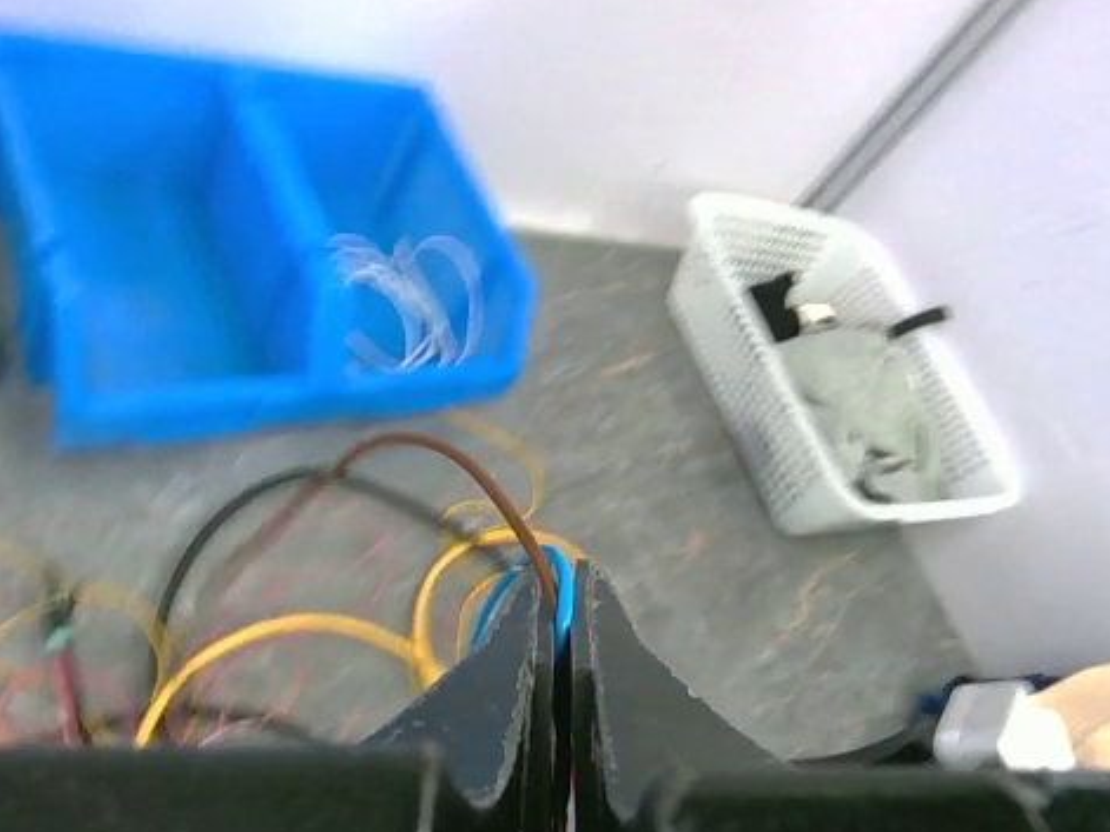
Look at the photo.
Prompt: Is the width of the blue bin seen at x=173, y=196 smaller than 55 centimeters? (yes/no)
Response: yes

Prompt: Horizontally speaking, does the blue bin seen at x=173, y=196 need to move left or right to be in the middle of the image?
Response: right

